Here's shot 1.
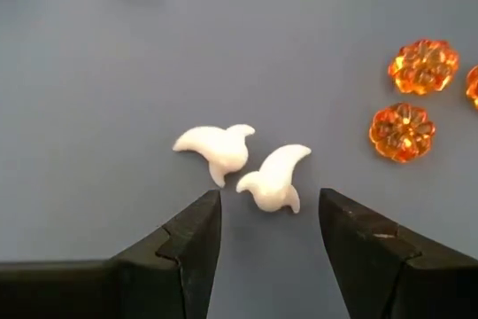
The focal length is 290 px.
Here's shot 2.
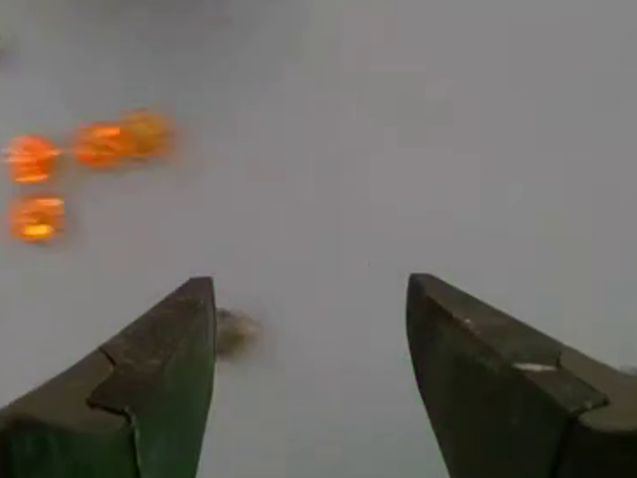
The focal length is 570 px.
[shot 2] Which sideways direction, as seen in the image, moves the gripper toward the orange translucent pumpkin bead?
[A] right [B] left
[B] left
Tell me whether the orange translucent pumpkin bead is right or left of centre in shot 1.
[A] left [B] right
[B] right
